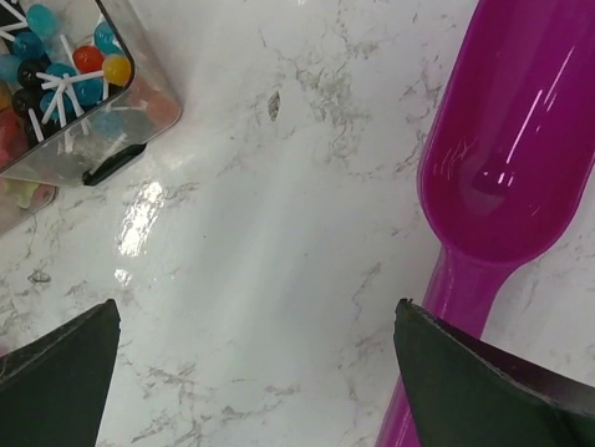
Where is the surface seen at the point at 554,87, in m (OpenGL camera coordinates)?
(0.095, 0.050, -0.190)

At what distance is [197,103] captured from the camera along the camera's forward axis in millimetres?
242

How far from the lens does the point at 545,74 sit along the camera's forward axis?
7.45 inches

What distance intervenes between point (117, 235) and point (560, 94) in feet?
0.67

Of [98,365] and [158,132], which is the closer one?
[98,365]

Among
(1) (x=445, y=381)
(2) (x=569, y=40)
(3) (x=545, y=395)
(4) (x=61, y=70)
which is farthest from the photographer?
(4) (x=61, y=70)

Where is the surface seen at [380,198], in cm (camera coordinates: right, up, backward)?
(3.8, 1.1, -23.3)

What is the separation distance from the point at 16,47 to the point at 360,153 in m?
0.18

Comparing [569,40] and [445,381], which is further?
[569,40]

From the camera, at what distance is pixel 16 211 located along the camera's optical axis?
0.23 metres

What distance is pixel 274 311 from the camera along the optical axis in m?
0.23

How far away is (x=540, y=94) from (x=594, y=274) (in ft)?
0.29

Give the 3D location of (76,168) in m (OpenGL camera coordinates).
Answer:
(-0.106, 0.026, -0.228)

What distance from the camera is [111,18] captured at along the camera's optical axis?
0.18 m

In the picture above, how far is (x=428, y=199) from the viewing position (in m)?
0.19

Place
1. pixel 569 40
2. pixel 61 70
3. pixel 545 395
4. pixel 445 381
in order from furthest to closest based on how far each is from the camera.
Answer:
pixel 61 70 → pixel 569 40 → pixel 445 381 → pixel 545 395

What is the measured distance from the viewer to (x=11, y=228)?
0.25 m

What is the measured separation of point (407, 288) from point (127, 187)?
0.15 m

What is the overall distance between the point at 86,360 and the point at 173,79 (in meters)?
0.17

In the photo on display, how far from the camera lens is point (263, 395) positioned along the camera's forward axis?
23.4 centimetres

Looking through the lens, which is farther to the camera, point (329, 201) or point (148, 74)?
point (329, 201)

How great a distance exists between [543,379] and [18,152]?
0.24 m

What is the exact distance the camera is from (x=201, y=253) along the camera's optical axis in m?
0.24
